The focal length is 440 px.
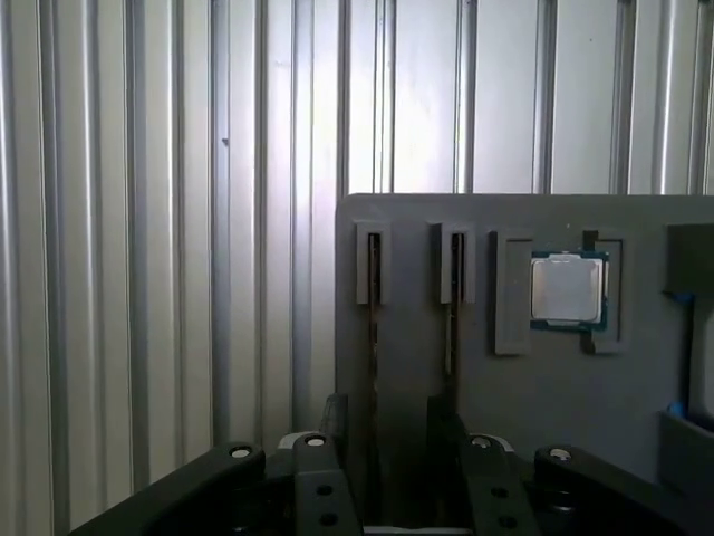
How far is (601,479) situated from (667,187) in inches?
7.15

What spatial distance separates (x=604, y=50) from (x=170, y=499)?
25.3 centimetres

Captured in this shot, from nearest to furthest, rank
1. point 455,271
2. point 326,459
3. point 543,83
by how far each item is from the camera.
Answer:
point 326,459 < point 455,271 < point 543,83

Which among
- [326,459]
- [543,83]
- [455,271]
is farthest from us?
[543,83]

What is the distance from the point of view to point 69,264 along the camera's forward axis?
0.212 meters

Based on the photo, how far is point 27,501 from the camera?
0.218 meters

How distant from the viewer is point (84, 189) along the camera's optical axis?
21.0 centimetres

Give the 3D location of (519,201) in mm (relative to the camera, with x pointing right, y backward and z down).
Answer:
(76, -207, -34)

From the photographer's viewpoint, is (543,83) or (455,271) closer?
(455,271)

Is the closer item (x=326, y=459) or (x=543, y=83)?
(x=326, y=459)

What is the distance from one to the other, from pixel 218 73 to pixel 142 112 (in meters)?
0.041

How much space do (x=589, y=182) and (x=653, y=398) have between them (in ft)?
0.363

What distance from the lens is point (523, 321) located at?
204 millimetres

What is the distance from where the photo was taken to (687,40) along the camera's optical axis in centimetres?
21.4

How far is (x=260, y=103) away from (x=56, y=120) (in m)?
0.098

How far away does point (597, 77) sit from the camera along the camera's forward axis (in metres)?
0.213

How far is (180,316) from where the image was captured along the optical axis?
0.215 metres

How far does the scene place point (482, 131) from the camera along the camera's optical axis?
213mm

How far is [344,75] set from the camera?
0.210 m

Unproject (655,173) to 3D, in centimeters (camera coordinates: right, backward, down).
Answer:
(14.8, -21.7, -4.9)

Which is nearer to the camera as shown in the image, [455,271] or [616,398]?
[455,271]

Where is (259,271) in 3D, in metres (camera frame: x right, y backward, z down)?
(-0.048, -0.215, -0.001)

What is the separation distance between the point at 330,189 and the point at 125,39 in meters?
0.120
